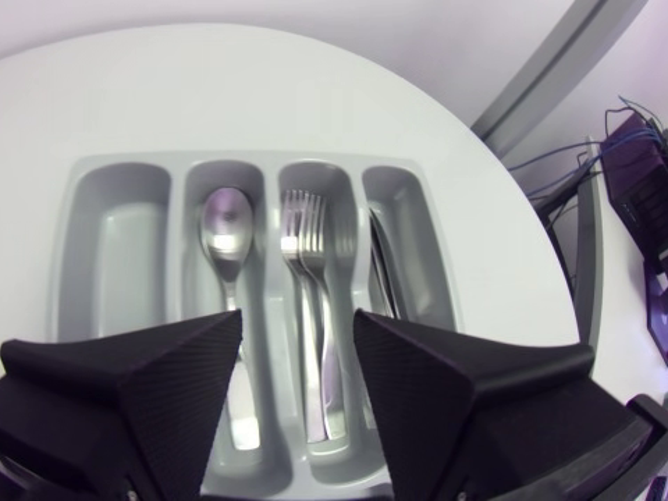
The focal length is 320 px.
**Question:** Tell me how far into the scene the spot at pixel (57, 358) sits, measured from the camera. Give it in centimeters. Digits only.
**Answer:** 4.0

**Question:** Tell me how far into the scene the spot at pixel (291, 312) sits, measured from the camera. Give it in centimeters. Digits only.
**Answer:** 23.3

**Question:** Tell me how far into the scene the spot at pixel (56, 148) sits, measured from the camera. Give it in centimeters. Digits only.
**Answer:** 21.8

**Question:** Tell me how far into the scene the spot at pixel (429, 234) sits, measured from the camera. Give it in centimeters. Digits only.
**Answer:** 25.0

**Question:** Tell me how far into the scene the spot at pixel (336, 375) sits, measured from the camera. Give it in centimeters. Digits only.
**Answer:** 22.6

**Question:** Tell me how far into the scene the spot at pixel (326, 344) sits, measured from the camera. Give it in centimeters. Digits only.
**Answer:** 23.2

